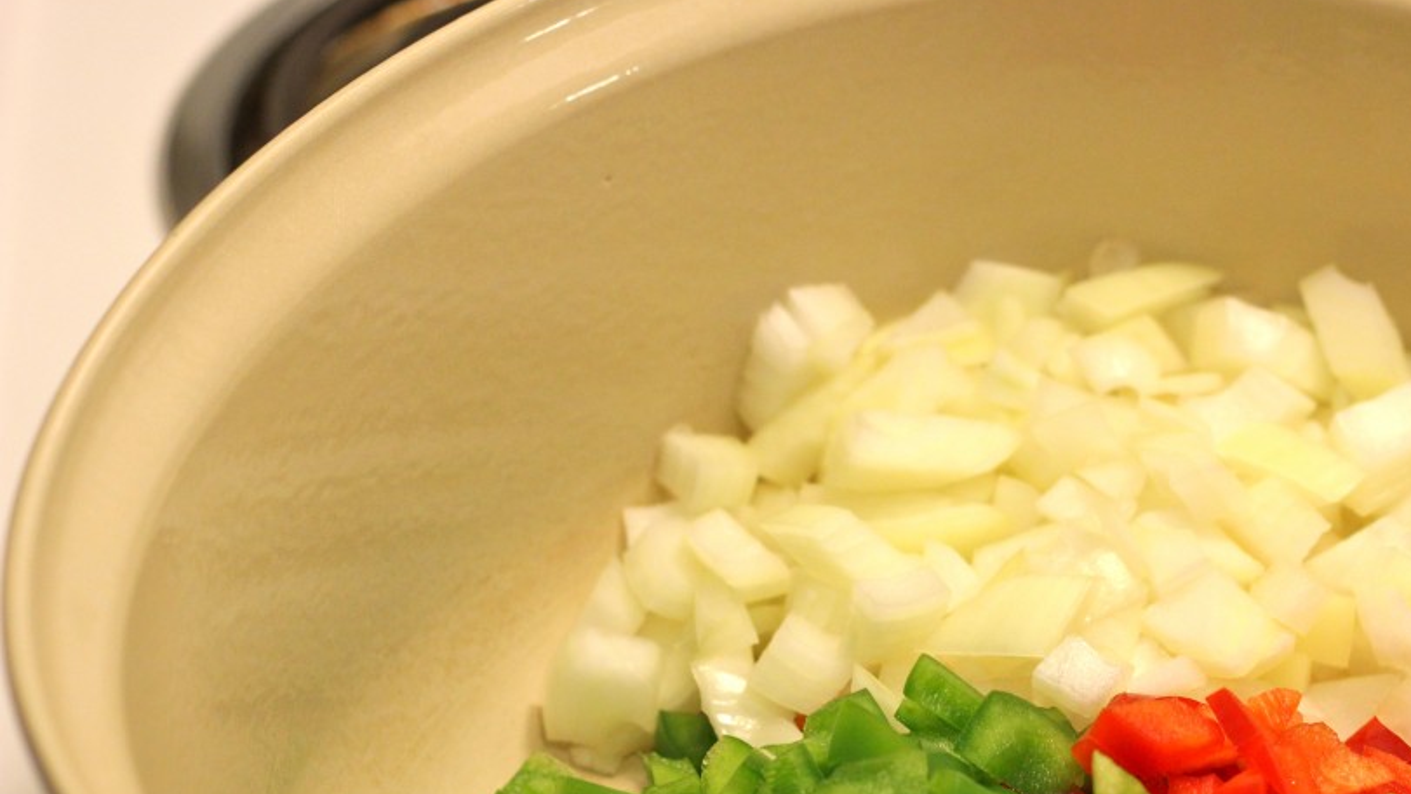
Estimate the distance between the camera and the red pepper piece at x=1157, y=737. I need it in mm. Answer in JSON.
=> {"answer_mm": 318}
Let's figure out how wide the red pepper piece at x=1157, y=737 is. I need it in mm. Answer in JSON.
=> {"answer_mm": 10}
